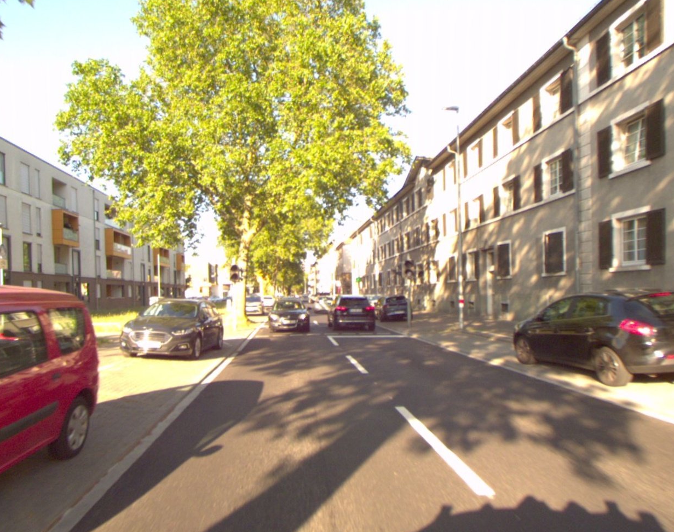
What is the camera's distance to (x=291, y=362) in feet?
40.6

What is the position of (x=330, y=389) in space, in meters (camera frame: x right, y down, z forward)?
(-0.17, 2.18, 8.62)

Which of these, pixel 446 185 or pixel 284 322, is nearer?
pixel 284 322

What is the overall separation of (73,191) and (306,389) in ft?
144

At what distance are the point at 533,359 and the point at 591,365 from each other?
1.81m

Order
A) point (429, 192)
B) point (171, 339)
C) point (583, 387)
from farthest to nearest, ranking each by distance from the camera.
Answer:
point (429, 192) > point (171, 339) > point (583, 387)

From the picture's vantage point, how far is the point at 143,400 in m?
7.58

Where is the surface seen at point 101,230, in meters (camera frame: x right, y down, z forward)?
(-25.09, -3.71, 50.58)

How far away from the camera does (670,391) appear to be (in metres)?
8.31

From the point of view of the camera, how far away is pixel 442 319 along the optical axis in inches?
1074

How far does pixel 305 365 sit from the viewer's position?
11.9 m

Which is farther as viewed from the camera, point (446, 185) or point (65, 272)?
point (65, 272)

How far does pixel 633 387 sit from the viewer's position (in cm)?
876

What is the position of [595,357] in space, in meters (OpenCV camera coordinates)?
(4.13, 1.52, 8.47)

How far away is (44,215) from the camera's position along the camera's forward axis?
3836 centimetres

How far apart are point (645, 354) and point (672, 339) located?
42cm

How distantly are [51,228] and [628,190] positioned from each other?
132 ft

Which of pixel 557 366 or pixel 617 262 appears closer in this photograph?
pixel 557 366

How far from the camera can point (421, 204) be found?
37901 millimetres

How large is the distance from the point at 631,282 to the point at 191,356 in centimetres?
1247

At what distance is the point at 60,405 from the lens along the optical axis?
4.17m

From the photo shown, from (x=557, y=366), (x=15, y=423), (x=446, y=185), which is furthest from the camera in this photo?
(x=446, y=185)

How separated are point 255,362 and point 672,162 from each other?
11.8 metres
